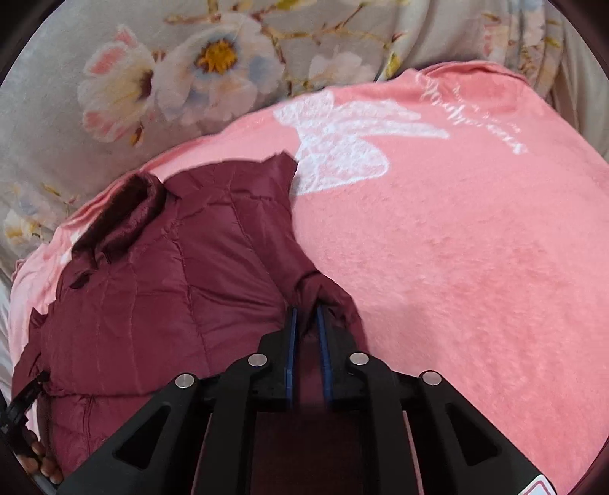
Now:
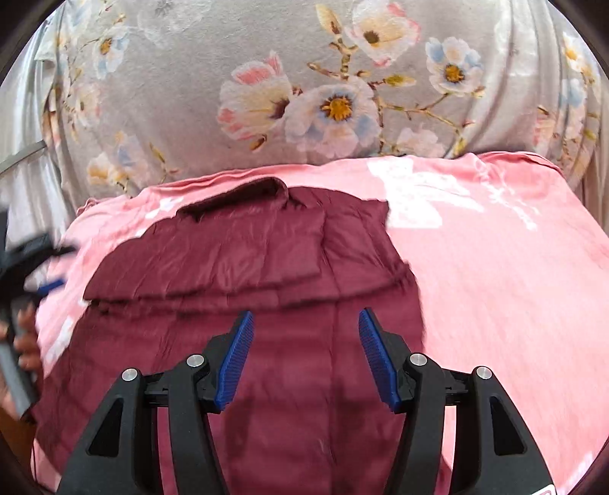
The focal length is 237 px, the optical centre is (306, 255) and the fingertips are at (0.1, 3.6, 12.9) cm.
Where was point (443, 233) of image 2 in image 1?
[395, 182]
